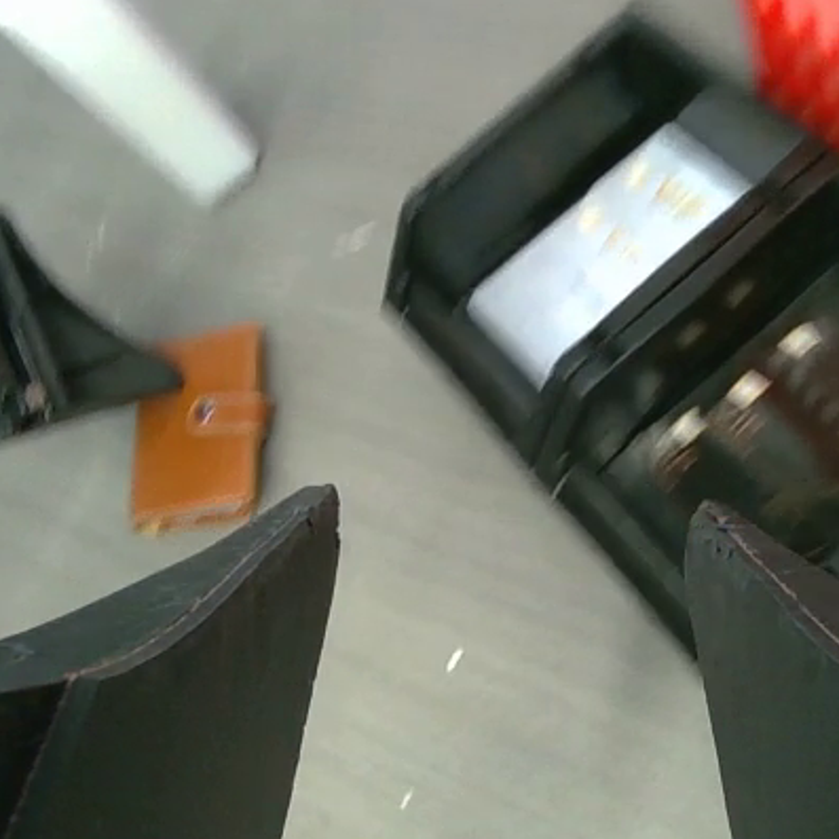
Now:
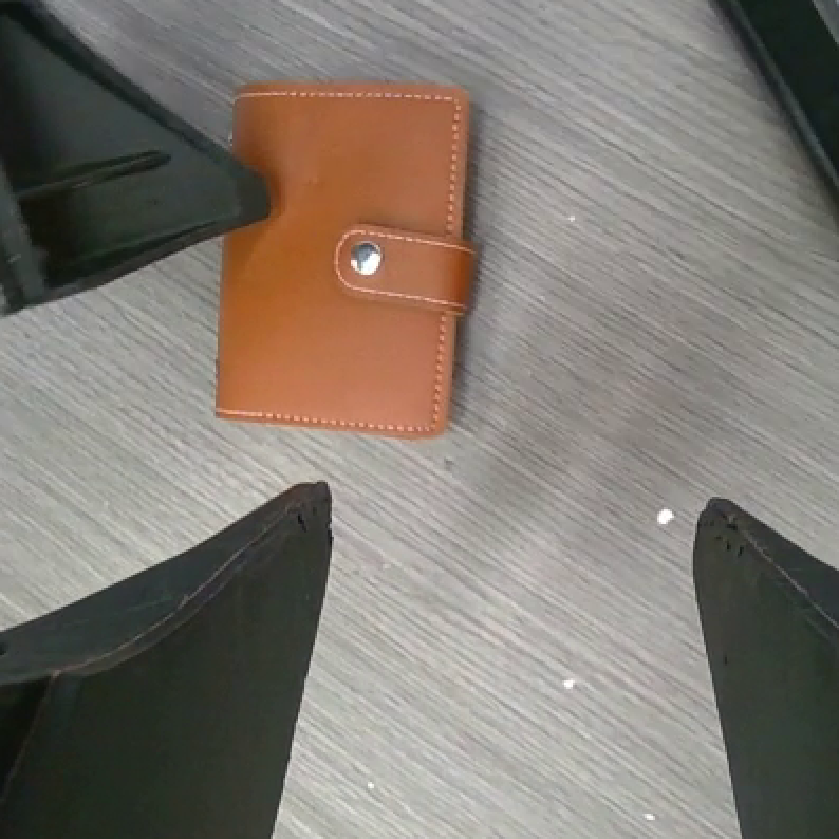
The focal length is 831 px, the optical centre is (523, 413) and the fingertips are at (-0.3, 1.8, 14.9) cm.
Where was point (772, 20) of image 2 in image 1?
[445, 345]
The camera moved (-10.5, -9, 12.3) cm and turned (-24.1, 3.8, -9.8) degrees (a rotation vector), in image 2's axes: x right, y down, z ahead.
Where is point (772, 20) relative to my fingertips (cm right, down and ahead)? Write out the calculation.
In image 1: (445, 345)
Lens distortion: small
Without the rotation = (445, 345) rotated by (24.1, -3.8, 9.8) degrees = (421, -65)
Disparity in x = 421 - 772 = -351 px
Pixels from centre = 421 - 523 = -102 px
Depth = (focal length * move right - pixels from centre * move ahead) / disparity = (831 * (-10.5) - (-102) * 12.3) / (-351) = (-8725.5 - (-1254.6)) / (-351) = -7470.9 / (-351) = 21.3 cm
Right of the camera ≈ 6.5 cm
Down from the camera ≈ -10.2 cm
From the fingertips = (right, down, depth) - fingertips = (6.5, -10.2, 21.3) - (-0.3, 1.8, 14.9) = (6.8, -12.0, 6.4) cm
Between the fingers? no
